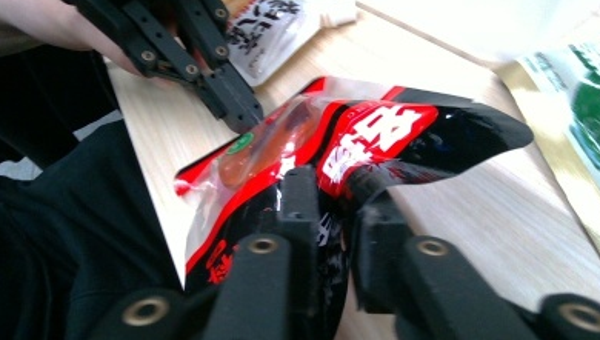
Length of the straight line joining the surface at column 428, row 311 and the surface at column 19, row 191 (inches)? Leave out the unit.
16
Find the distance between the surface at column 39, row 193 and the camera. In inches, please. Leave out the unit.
12
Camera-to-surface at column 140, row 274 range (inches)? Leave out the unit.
11
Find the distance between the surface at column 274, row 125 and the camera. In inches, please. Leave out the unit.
6
